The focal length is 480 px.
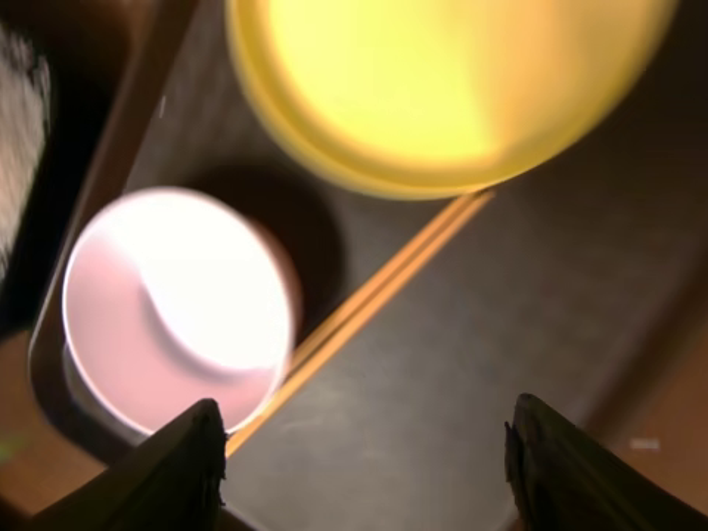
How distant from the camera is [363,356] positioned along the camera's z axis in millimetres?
256

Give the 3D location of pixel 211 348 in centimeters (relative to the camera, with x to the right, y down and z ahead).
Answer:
(-8.1, 4.8, 27.4)

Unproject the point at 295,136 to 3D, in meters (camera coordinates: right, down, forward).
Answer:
(-0.028, -0.063, 0.232)

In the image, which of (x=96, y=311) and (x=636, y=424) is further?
(x=96, y=311)

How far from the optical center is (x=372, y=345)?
0.833 feet

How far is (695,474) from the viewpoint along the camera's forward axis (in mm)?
226

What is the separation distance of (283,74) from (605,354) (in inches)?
8.21

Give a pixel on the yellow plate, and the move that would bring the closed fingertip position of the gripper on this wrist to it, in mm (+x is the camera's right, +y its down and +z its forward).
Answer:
(437, 74), offset (39, -125, 131)

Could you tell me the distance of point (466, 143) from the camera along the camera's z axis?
22.6cm

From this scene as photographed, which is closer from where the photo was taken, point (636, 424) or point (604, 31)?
point (604, 31)

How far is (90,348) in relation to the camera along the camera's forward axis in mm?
247

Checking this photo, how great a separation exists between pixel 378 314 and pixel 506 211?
0.083 m

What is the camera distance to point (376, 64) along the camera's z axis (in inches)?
9.10

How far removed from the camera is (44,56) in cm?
27.5

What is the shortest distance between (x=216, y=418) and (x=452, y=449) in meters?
0.191

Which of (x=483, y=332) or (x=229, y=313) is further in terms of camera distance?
(x=229, y=313)

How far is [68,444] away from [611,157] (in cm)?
36.1

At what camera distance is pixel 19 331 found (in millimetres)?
306
